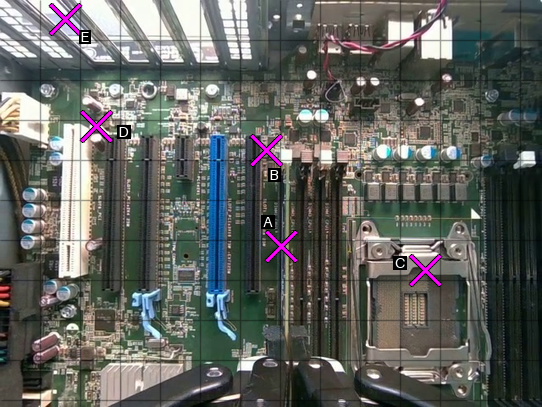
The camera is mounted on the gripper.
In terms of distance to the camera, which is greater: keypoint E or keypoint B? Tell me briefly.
keypoint B
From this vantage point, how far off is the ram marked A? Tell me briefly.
It's about 197 millimeters away.
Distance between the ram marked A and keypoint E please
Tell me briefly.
Roughly 158 millimeters.
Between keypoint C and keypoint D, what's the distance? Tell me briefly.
Just about 209 millimeters.
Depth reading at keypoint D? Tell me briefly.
Approximately 190 millimeters.
